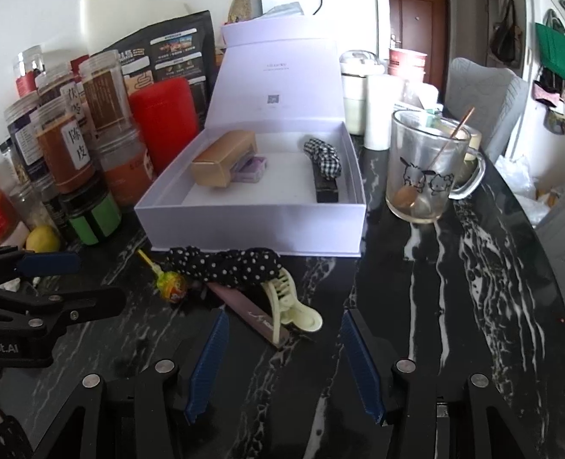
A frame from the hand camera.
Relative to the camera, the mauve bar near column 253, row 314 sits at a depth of 187 mm.
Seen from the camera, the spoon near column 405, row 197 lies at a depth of 253 mm.
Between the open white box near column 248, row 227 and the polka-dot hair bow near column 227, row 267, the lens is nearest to the polka-dot hair bow.
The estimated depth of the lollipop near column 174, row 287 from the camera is 203 mm.
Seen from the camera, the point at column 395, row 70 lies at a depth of 434 mm.
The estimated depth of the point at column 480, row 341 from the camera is 155 mm.
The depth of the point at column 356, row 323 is 100 mm.
